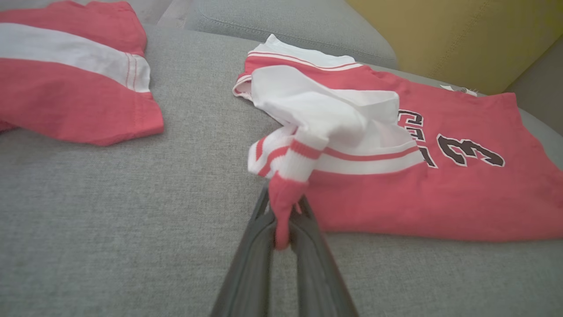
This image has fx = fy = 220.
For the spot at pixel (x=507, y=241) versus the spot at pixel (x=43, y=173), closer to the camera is the spot at pixel (x=43, y=173).
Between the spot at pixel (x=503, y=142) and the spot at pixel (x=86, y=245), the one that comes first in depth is the spot at pixel (x=86, y=245).
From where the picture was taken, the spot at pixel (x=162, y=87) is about 18.1 cm away.
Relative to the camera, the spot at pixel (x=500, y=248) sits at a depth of 16.2 cm.
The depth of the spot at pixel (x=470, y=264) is 14.7 cm.
